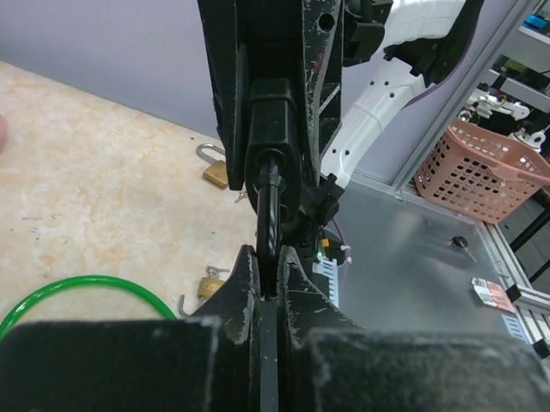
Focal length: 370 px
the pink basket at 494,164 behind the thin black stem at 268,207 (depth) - 68cm
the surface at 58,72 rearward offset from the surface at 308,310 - 76cm
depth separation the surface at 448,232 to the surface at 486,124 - 43cm
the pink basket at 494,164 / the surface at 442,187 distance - 12cm
